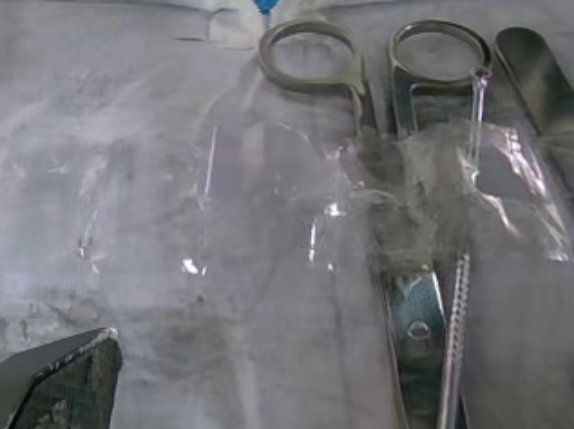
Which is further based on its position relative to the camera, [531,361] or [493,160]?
[493,160]

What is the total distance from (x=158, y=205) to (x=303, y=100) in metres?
0.041

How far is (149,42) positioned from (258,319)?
8.0 cm

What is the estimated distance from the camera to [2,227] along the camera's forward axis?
0.400 feet

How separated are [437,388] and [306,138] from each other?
0.191 feet

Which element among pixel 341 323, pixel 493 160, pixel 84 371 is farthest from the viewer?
pixel 493 160

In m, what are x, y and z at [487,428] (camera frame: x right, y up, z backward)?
(0.028, -0.030, -0.096)

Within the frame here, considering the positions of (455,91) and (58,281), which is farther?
(455,91)

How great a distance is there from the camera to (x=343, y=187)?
0.130 meters

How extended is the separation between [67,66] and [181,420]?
9.0 centimetres

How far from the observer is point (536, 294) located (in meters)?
0.112

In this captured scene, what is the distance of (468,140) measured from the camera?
5.44 inches

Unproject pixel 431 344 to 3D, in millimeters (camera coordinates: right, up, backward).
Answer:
(22, -20, -106)

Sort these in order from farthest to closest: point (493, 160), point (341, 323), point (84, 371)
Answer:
1. point (493, 160)
2. point (341, 323)
3. point (84, 371)

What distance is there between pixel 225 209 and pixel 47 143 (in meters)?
0.039

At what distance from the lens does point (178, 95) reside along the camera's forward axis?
149 mm

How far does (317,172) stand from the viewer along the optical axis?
0.433ft

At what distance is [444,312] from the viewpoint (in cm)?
10.9

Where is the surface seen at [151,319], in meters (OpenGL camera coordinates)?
(-0.021, -0.016, -0.109)

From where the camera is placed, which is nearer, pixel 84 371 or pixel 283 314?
pixel 84 371

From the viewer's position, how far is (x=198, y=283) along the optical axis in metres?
0.114

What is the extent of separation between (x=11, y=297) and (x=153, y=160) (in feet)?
0.121

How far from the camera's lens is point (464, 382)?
0.332 feet
